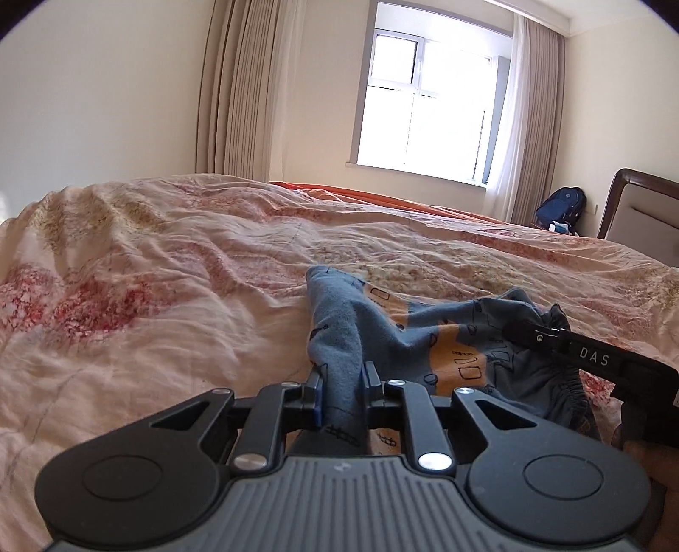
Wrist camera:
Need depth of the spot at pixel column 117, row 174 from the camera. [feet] Approximately 4.7 ft.
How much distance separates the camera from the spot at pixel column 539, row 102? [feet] Approximately 6.6 ft.
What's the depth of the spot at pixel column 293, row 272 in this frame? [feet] Approximately 1.2 ft.
